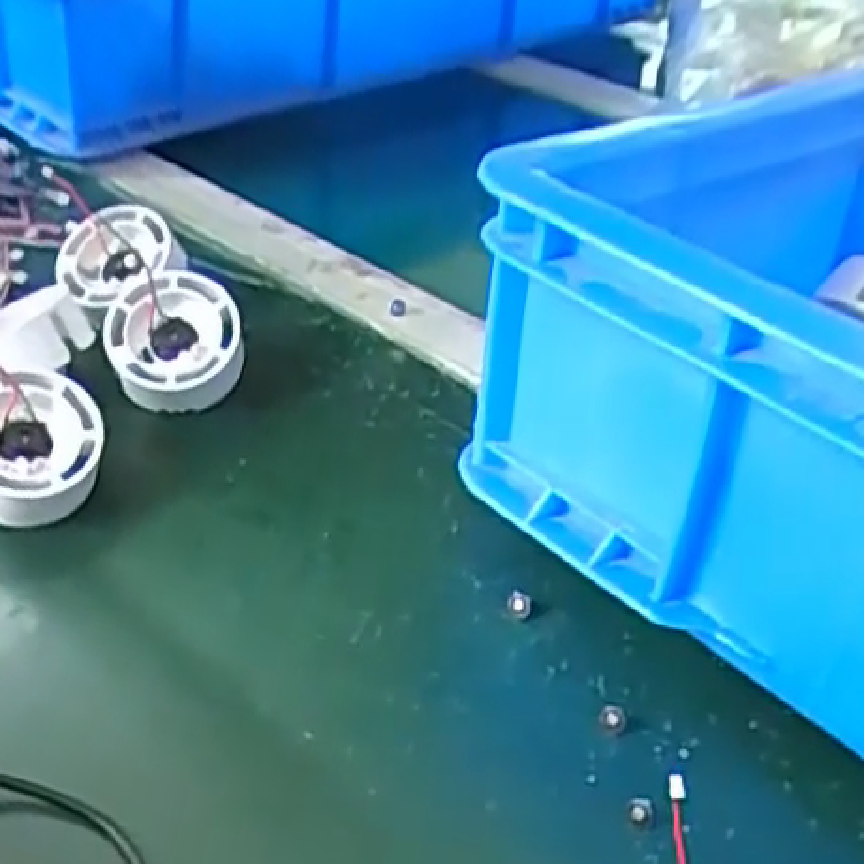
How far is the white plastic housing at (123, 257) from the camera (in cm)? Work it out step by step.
Endpoints: (56, 282), (168, 225)
Real span: about 5.6 cm
Span in pixels = sqrt((168 - 56)^2 + (282 - 225)^2) = 126 px
Focal length: about 1160 px
Depth = focal length * real span / span in pixels = 1160 * 5.6 / 126 = 51.6 cm
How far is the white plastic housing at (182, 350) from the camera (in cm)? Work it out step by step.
Endpoints: (102, 342), (244, 342)
Real span: about 5.8 cm
Span in pixels = 244 - 102 = 142 px
Depth = focal length * real span / span in pixels = 1160 * 5.8 / 142 = 47.4 cm
